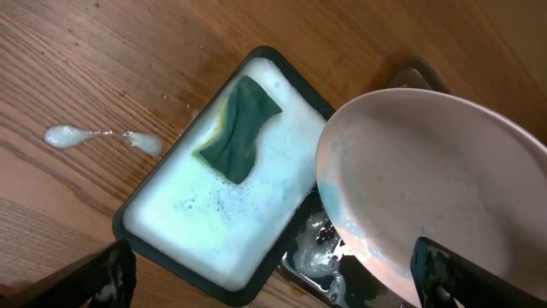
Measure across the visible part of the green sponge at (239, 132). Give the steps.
True size ≈ 11.5 cm
Edges: (219, 171), (263, 89)
Size in pixels = √((263 - 219)² + (171 - 89)²) = 93 px
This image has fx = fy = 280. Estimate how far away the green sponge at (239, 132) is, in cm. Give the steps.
Distance = focal length × true size / size in pixels = 280 × 11.5 / 93 = 34.6 cm
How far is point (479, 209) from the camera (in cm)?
17.7
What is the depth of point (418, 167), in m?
0.20
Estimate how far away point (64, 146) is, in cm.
28.7
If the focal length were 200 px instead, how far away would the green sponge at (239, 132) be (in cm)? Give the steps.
Distance = focal length × true size / size in pixels = 200 × 11.5 / 93 = 24.7 cm
